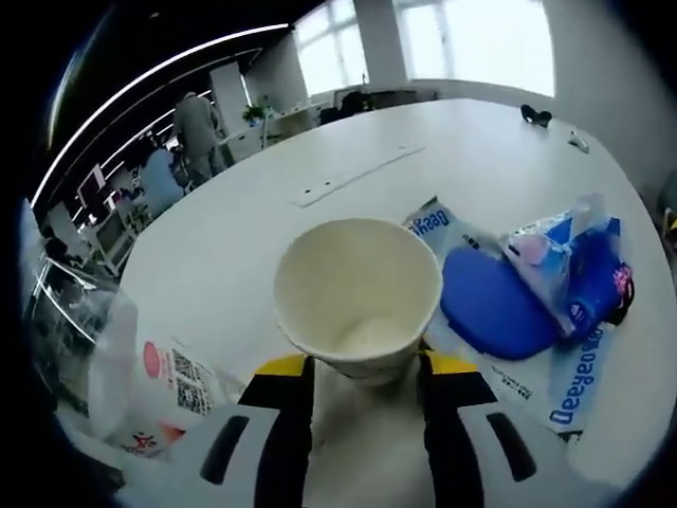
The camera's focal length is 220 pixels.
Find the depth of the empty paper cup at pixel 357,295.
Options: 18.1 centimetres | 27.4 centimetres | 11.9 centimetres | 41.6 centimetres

11.9 centimetres

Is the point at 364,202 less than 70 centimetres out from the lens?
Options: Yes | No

Yes

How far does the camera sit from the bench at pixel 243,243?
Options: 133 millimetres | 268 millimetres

268 millimetres

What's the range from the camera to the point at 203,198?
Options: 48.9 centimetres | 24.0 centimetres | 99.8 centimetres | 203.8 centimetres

48.9 centimetres

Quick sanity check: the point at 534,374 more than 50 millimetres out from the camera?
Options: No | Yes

Yes

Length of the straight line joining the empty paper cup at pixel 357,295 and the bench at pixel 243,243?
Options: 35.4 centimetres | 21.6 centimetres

21.6 centimetres

